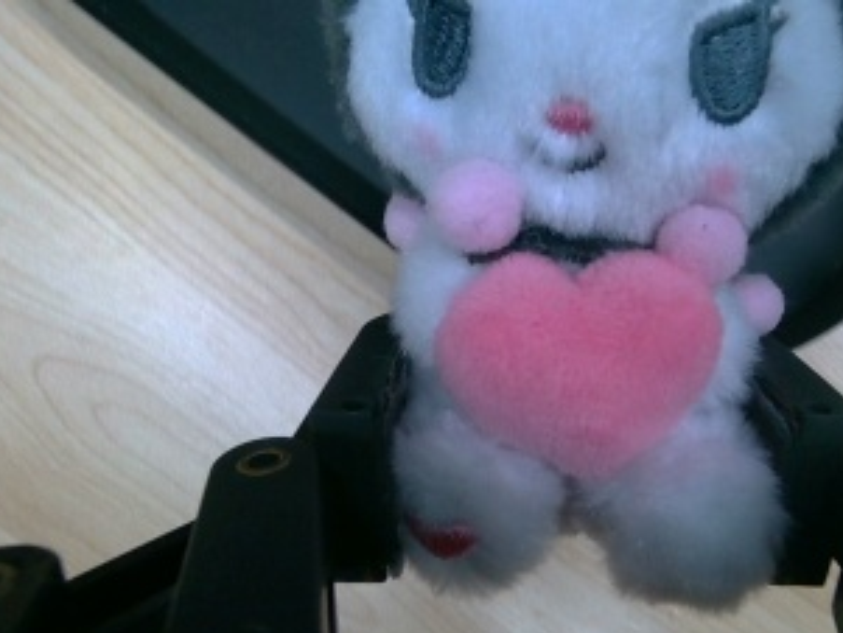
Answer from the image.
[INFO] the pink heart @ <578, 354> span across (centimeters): 2.6
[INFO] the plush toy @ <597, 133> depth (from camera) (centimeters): 5.6
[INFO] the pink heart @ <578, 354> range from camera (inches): 2.3
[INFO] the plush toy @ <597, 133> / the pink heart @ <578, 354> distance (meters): 0.021
